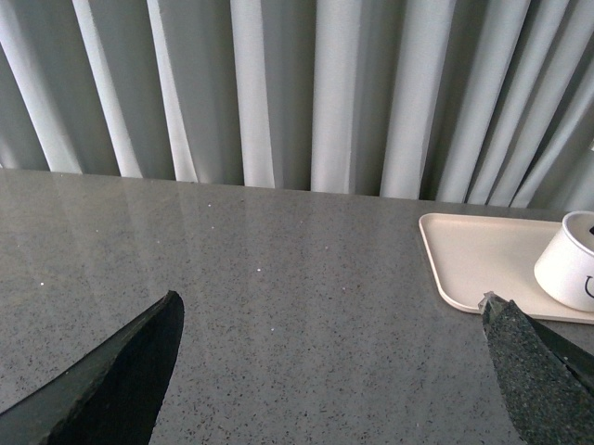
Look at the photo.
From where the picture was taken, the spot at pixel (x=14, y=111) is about 70.8 cm away.
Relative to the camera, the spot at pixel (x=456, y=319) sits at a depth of 42.4 cm.
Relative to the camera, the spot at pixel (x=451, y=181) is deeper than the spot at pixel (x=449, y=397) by 32.0 cm.
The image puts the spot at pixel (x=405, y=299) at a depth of 44.9 cm.
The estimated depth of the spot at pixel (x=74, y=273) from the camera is 48.2 cm.
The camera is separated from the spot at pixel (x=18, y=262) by 50.2 cm.
